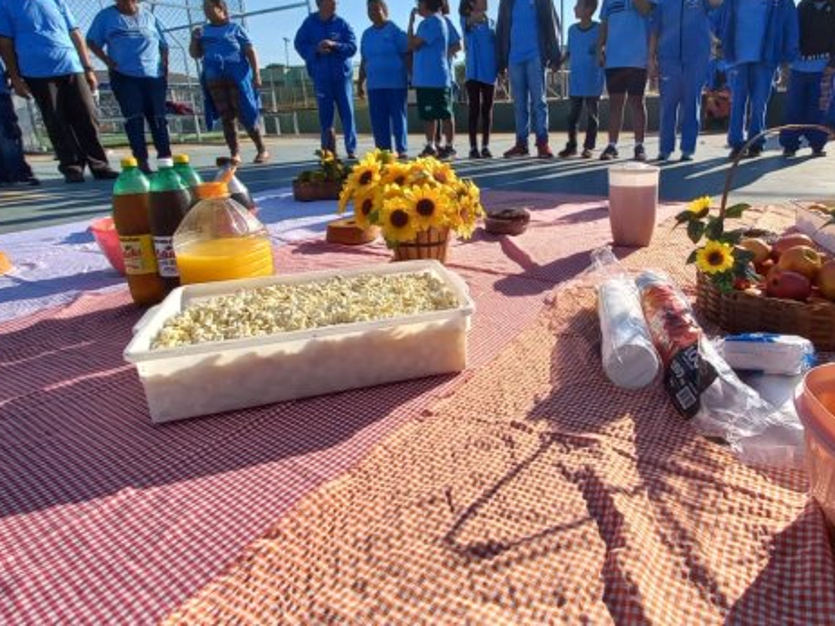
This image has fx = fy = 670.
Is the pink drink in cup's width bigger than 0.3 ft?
yes
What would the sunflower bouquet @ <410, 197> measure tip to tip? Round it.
1 ft
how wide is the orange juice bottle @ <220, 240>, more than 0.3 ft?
yes
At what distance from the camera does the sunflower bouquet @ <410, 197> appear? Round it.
4 ft
